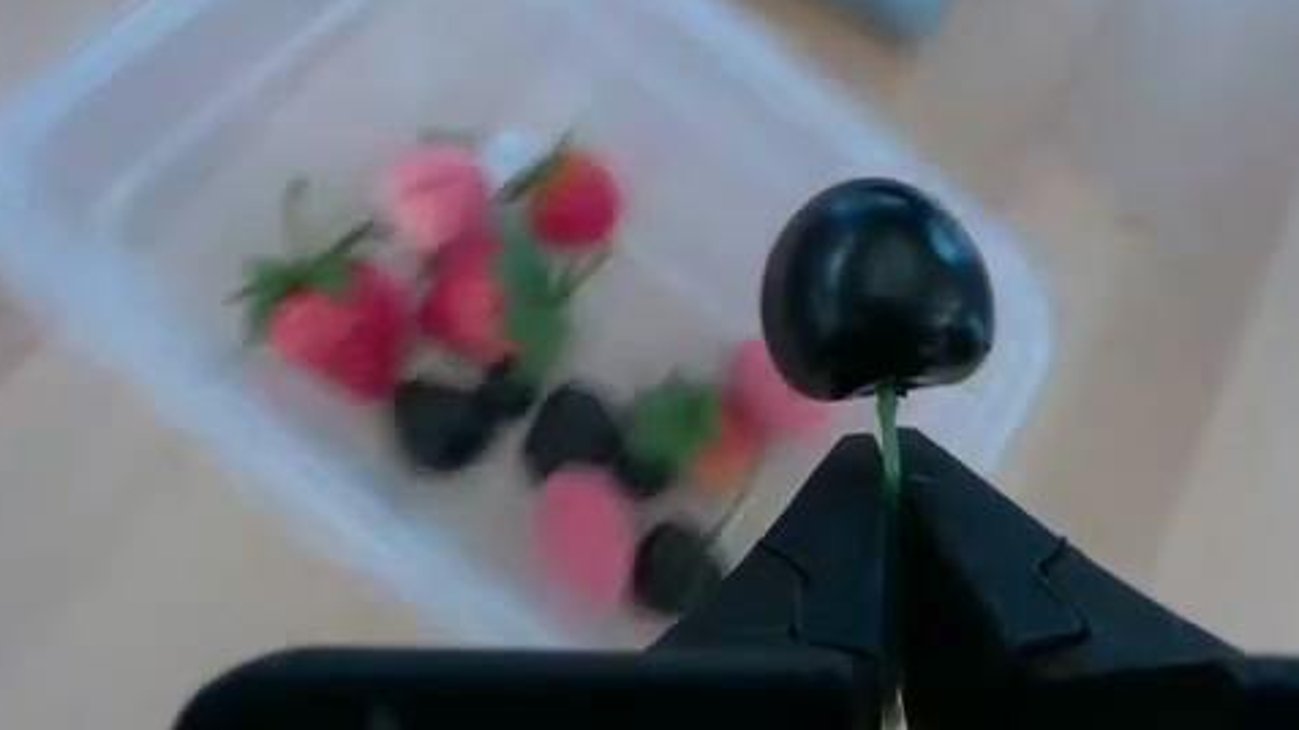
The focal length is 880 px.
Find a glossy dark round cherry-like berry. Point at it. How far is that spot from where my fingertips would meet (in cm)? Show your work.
Where the fingertips would meet: at (854, 469), depth ≈ 11.0 cm
Glossy dark round cherry-like berry: at (878, 287), depth ≈ 9.2 cm
Ahead = object depth - fingertip depth = 9.2 - 11.0 = -1.8 cm
Right of the fingertips ≈ 0.1 cm
Down from the fingertips ≈ -2.2 cm
Distance = sqrt(ahead^2 + right^2 + down^2) = sqrt((-1.8)^2 + 0.1^2 + (-2.2)^2) = 2.8 cm
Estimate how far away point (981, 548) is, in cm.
7.2
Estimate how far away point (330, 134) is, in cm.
24.2
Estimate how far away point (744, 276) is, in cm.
25.9
